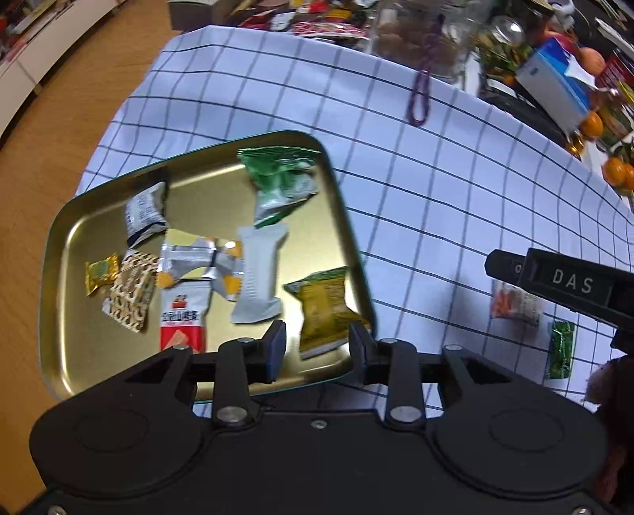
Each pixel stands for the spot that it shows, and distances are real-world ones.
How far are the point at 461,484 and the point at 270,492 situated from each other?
1.35 inches

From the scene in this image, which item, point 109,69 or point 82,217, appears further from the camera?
point 109,69

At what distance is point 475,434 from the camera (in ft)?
0.16

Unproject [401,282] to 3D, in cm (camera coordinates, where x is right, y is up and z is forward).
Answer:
(6.7, -2.0, 23.8)

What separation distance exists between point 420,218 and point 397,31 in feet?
0.73

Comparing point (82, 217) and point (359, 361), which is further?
point (82, 217)

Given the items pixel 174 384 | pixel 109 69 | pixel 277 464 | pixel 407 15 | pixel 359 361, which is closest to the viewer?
pixel 277 464

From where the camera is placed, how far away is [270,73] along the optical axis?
10.02 inches

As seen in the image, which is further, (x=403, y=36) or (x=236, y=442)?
(x=403, y=36)

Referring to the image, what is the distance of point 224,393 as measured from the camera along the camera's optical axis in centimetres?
6.7

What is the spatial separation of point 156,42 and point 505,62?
1.23 metres

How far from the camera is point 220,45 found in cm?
24.6

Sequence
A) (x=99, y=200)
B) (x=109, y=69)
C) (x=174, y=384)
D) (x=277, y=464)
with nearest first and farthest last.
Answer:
(x=277, y=464)
(x=174, y=384)
(x=99, y=200)
(x=109, y=69)

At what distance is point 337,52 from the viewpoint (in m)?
0.24

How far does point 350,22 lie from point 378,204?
0.28 meters

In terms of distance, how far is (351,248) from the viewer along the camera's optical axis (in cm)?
22.3

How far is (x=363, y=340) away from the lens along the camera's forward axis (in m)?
0.11

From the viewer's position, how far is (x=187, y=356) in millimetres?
85

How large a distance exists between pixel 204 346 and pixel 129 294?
7.9 cm

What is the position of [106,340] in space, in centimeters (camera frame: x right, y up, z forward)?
(-19.9, -7.7, 21.5)

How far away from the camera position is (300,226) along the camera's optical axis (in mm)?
251

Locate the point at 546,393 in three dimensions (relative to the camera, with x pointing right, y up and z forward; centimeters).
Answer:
(6.0, -3.6, 5.5)

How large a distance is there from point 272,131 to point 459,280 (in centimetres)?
20.9
